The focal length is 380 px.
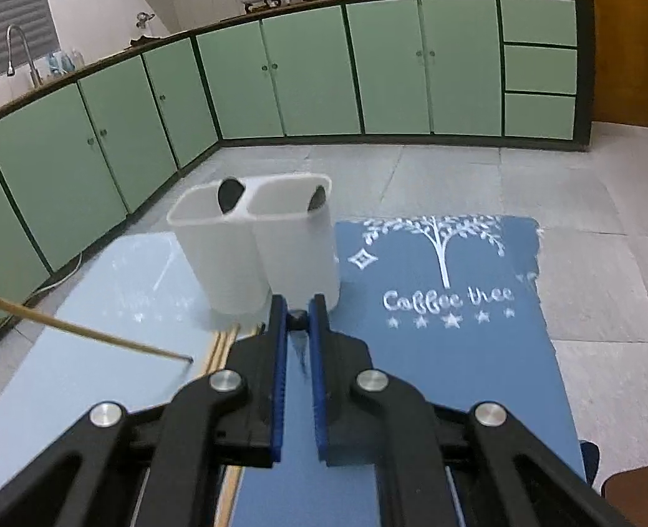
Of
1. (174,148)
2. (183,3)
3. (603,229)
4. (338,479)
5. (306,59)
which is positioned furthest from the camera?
(183,3)

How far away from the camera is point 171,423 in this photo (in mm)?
63

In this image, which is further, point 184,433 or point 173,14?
point 173,14

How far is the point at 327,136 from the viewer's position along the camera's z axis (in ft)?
6.681

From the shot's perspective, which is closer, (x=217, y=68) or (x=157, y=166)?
(x=157, y=166)

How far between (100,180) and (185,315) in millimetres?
1420

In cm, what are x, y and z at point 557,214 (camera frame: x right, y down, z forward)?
(88.2, -15.5, 124.1)

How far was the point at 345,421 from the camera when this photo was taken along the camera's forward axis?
72 mm

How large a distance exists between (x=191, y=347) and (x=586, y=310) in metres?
1.033

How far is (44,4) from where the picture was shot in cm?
133.6

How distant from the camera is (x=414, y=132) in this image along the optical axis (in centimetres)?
184.0

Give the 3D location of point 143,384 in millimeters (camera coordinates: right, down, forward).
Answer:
(-176, 126, 338)

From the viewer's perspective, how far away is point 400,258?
17.08 inches

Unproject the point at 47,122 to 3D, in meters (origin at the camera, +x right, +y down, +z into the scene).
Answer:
(-1.120, -0.539, 1.170)

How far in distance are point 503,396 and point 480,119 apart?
67.43 inches

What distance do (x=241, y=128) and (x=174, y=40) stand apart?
2.254ft

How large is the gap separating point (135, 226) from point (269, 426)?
1840 millimetres

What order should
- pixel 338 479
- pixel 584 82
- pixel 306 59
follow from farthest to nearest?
pixel 306 59 > pixel 584 82 > pixel 338 479

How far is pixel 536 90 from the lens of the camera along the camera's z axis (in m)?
1.454

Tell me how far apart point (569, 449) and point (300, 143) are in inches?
83.19

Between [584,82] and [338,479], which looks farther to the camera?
[584,82]

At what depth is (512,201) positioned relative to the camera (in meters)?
1.354

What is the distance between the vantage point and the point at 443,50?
1504 mm
